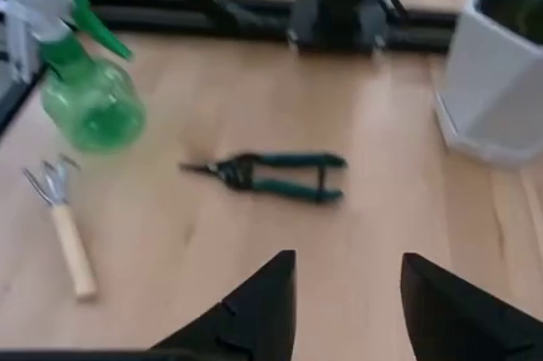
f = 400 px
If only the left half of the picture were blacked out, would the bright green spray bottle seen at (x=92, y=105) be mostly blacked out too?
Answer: yes
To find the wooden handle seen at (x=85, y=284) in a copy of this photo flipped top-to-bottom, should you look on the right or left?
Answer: left
